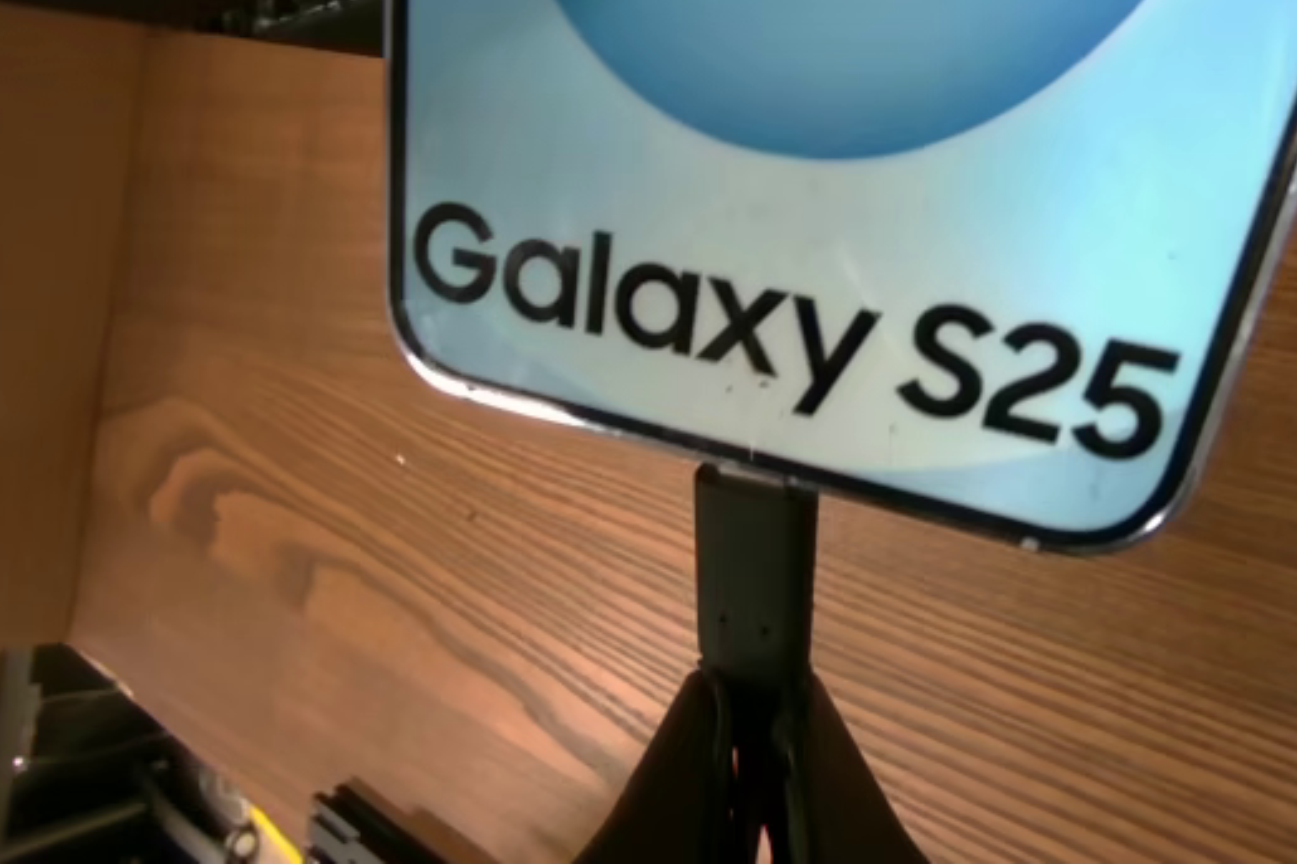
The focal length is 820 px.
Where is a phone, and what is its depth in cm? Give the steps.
Pixel: (844, 210)
Endpoints: (391, 254), (1275, 254)
Span in the image = 1275 - 391 = 884 px
Real span ≈ 6.9 cm
Depth = focal length × real span / span in the image = 820 × 6.9 / 884 = 6.4 cm
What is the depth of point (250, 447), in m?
0.550
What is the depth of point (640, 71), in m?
0.062
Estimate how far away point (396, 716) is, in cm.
46.0
